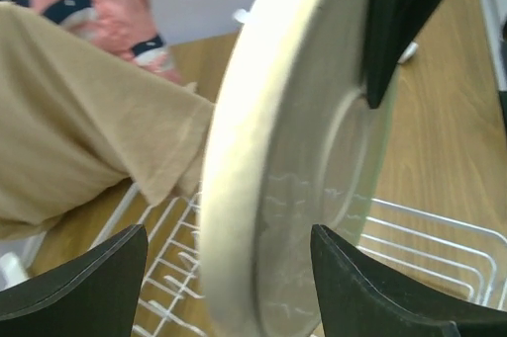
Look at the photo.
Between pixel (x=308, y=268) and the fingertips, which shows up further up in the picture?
The fingertips

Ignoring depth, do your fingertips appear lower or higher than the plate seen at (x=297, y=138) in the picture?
Lower

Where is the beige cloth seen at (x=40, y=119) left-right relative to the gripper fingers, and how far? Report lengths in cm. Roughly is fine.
Left 19cm

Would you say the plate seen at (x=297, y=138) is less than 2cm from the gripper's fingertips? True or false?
False

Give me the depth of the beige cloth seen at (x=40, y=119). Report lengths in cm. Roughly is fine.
About 37cm

